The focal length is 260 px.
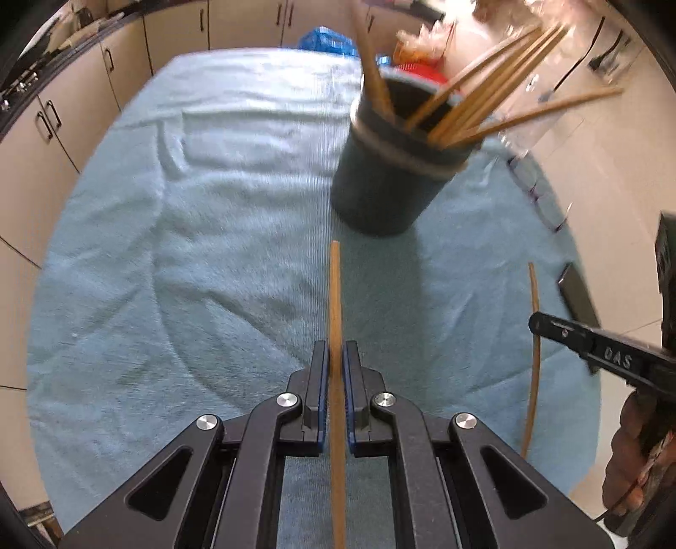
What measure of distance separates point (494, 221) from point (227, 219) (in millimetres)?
268

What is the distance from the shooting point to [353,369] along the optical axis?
9.5 cm

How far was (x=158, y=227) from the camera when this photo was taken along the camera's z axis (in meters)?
0.16

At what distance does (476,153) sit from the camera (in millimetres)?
293

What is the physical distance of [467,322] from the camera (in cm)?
19.3

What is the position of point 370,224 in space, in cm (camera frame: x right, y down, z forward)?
(2.6, -4.3, 19.4)

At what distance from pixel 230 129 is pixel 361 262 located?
18.5 cm

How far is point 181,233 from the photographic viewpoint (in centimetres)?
16.4

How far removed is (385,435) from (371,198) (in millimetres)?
149

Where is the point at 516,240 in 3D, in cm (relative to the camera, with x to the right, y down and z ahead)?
(21.1, -4.8, 24.8)

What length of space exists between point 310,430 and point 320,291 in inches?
4.43

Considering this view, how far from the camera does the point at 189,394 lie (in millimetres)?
131

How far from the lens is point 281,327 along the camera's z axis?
0.524 feet

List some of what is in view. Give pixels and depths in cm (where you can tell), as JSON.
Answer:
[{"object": "blue bag", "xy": [325, 40]}, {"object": "blue towel", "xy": [190, 210], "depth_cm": 17.2}, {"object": "dark holder cup", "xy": [384, 186], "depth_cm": 15.9}, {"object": "wooden chopstick", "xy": [335, 295]}]

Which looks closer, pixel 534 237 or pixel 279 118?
pixel 279 118

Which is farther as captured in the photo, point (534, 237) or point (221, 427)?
point (534, 237)

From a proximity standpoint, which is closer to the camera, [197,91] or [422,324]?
[422,324]

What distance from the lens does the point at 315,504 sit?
121mm
